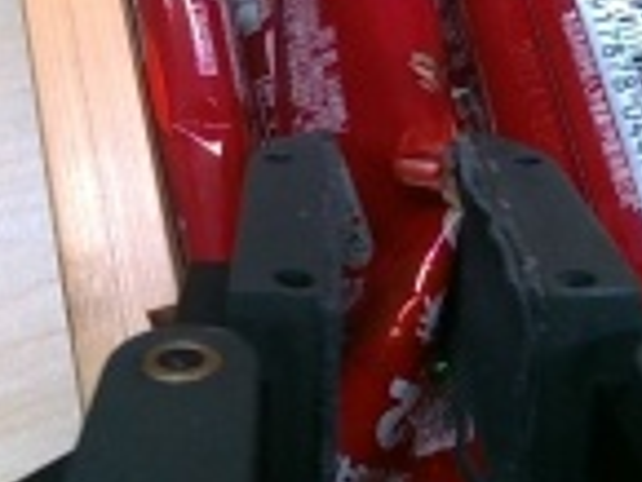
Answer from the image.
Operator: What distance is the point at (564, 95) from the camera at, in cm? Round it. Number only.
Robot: 10
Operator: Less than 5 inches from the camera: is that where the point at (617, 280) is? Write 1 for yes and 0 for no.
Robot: 1
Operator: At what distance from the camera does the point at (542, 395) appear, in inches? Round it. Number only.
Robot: 3
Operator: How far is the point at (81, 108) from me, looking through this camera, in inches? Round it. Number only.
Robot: 4
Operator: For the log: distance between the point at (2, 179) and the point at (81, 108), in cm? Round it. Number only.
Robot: 9
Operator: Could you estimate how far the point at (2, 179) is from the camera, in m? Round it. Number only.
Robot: 0.19
